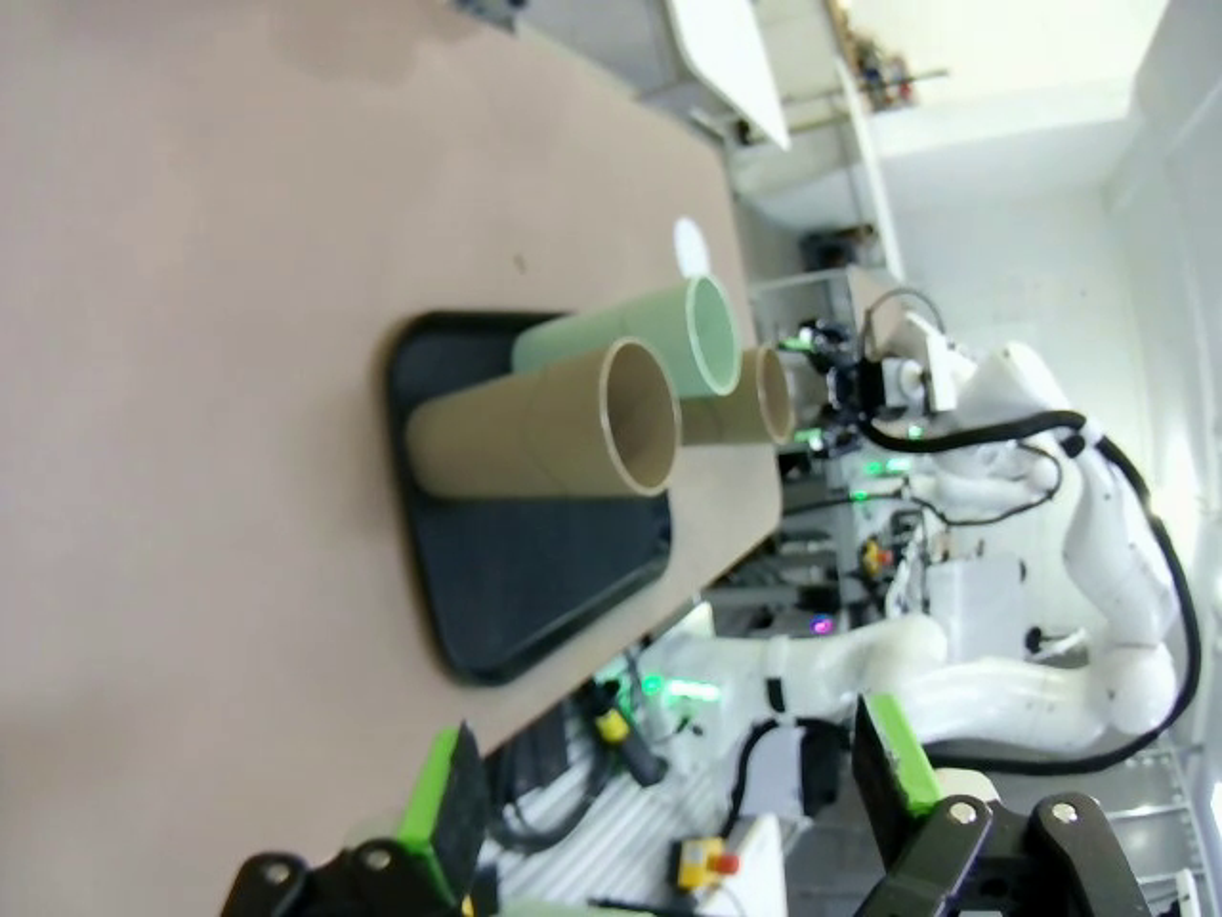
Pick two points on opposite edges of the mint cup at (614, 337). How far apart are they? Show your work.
Physical size ≈ 16.9 cm
Opposite edges: (518, 337), (737, 337)
Apparent size = 737 - 518 = 219 px
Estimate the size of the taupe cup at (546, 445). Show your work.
Physical size ≈ 16.6 cm
Opposite edges: (423, 485), (676, 404)
Apparent size = √((676 - 423)² + (485 - 404)²) = 266 px
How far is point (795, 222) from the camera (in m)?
3.91
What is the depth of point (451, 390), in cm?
47.6
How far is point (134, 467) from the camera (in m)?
0.28
